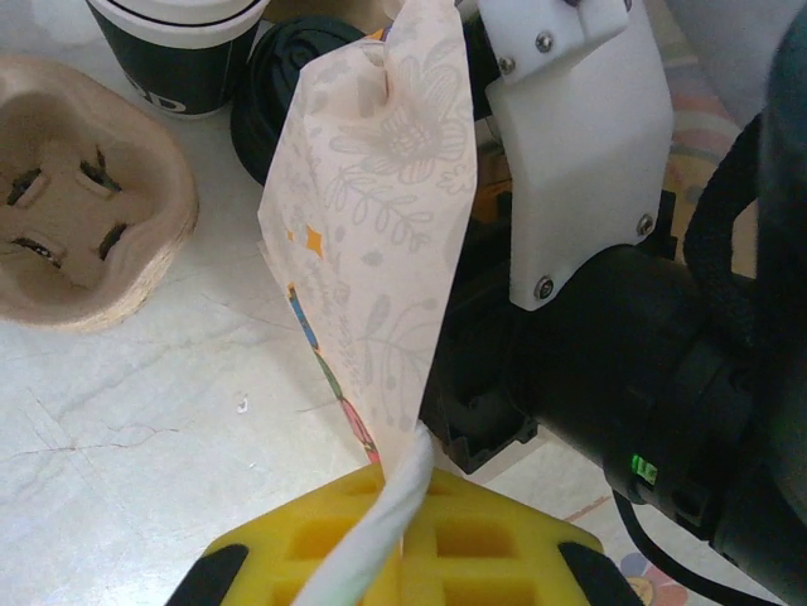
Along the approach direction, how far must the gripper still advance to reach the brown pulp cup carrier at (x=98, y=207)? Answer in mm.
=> 179 millimeters
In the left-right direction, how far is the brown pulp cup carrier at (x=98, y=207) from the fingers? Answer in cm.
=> left: 15.2 centimeters
